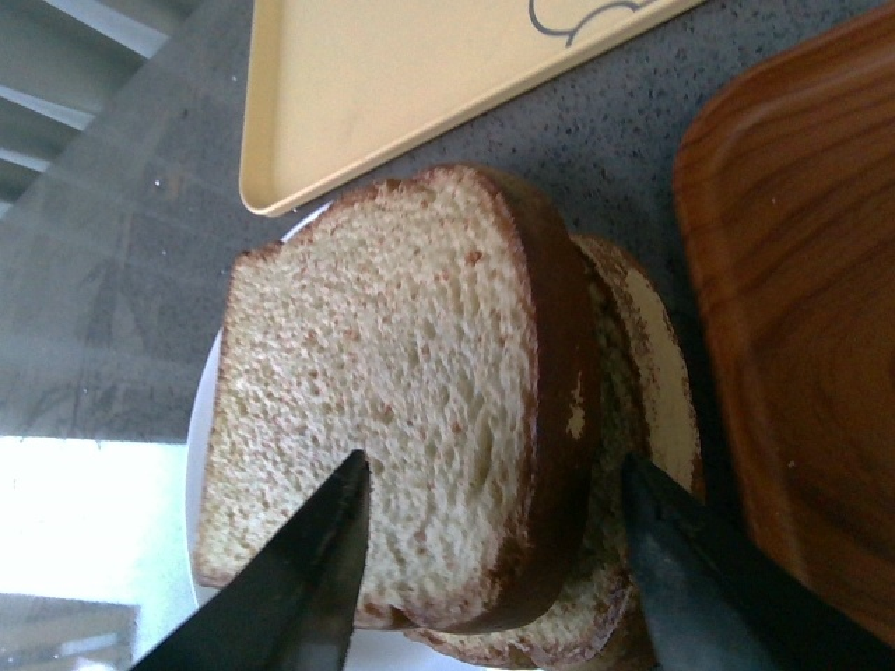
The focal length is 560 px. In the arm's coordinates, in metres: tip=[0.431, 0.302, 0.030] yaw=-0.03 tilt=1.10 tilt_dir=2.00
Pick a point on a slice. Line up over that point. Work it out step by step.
Slice: pixel (406, 334)
Going straight down, the gripper lands at: (492, 467)
Gap right in the image ≈ -0.021 m
Gap up in the image ≈ 0.031 m
Image right, in the arm's axes = (cos(yaw), sin(yaw)) = (cos(-0.03), sin(-0.03)) = (1.000, -0.030)
Image up, in the arm's axes = (-sin(yaw), cos(yaw)) = (0.030, 1.000)
Move = gap right × image right + gap up × image up = -0.021 × (1.000, -0.030) + 0.031 × (0.030, 1.000) = (-0.020, 0.032) m
Goal = tip + move = (0.431, 0.302) + (-0.020, 0.032) = (0.411, 0.334) m
Length of the move = √((-0.020)² + 0.032²) = 0.038 m
Lined up before the move (within 0.02 m)? 0.038 ≥ 0.02, so no
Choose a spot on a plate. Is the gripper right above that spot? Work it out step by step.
Plate: pixel (785, 168)
Going straight down, the gripper lands at: (492, 467)
Gap right in the image ≈ 0.051 m
Gap up in the image ≈ 0.084 m
Image right, in the arm's axes = (cos(yaw), sin(yaw)) = (cos(-0.03), sin(-0.03)) = (1.000, -0.030)
Image up, in the arm's axes = (-sin(yaw), cos(yaw)) = (0.030, 1.000)
Move = gap right × image right + gap up × image up = 0.051 × (1.000, -0.030) + 0.084 × (0.030, 1.000) = (0.054, 0.082) m
Goal = tip + move = (0.431, 0.302) + (0.054, 0.082) = (0.485, 0.384) m
Length of the move = √(0.054² + 0.082²) = 0.098 m
Lined up (within 0.02 m)? 0.098 ≥ 0.02, so no
